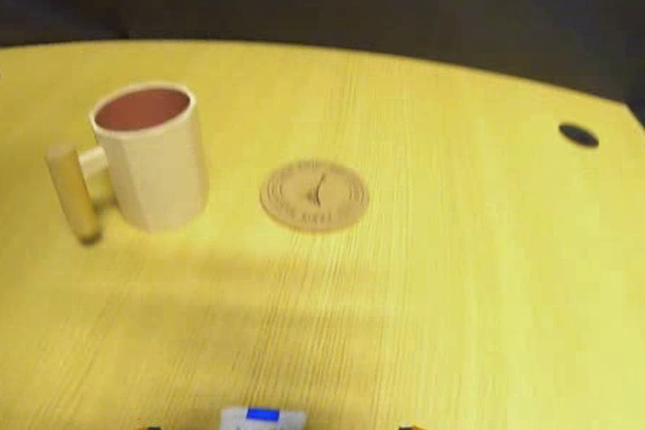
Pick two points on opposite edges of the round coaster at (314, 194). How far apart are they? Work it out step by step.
Physical span ≈ 9.5 cm
Opposite edges: (260, 197), (369, 197)
Span in the image = 369 - 260 = 109 px
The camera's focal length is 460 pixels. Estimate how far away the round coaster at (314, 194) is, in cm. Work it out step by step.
Distance = focal length · physical span / span in the image = 460 · 9.5 / 109 = 40.1 cm
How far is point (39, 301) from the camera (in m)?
0.305
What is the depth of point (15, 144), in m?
0.460
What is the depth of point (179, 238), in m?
0.351
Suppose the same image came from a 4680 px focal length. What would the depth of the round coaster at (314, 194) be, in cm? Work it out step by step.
Distance = focal length · physical span / span in the image = 4680 · 9.5 / 109 = 407.9 cm
